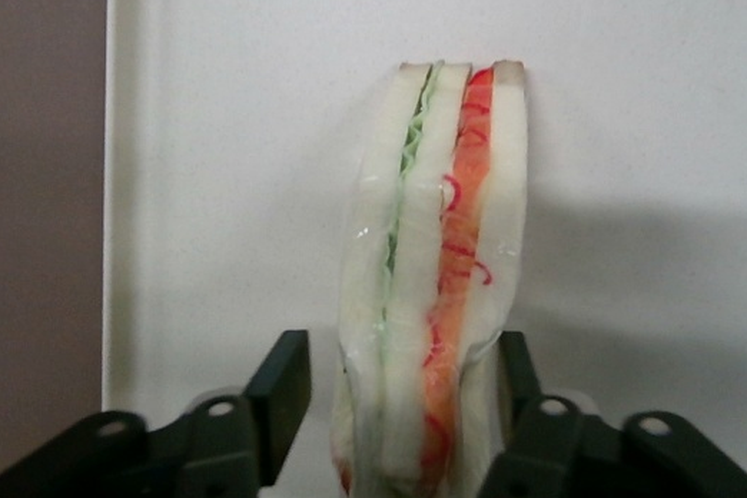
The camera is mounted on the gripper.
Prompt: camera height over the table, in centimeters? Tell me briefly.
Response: The camera is at 21.2 centimeters.

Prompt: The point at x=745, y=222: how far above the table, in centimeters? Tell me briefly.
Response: Its height is 0.0 centimeters.

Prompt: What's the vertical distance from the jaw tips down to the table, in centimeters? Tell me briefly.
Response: The drop is 5.8 centimeters.

